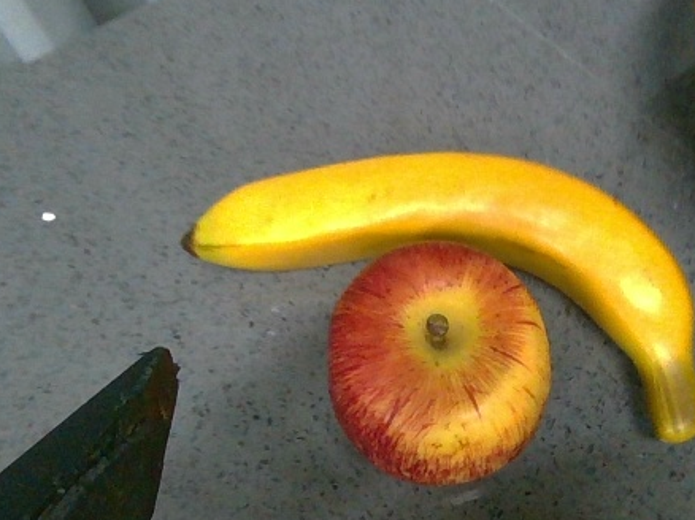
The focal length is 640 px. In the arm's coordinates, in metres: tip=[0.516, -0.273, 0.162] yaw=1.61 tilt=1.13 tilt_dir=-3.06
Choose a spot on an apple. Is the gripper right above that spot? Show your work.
Apple: at (438, 365)
Going straight down, the gripper lands at: (427, 480)
Offset right in the image ~ 0.004 m
Offset up in the image ~ 0.026 m
Image right, in the arm's axes = (cos(yaw), sin(yaw)) = (cos(1.61), sin(1.61)) = (-0.039, 0.999)
Image up, in the arm's axes = (-sin(yaw), cos(yaw)) = (-0.999, -0.039)
Move = offset right * image right + offset up * image up = 0.004 * (-0.039, 0.999) + 0.026 * (-0.999, -0.039) = (-0.026, 0.003) m
Target = tip + move = (0.516, -0.273) + (-0.026, 0.003) = (0.490, -0.270) m
Length of the move = sqrt((-0.026)**2 + 0.003**2) = 0.026 m
Lined up (within 0.02 m)? 0.026 >= 0.02, so no
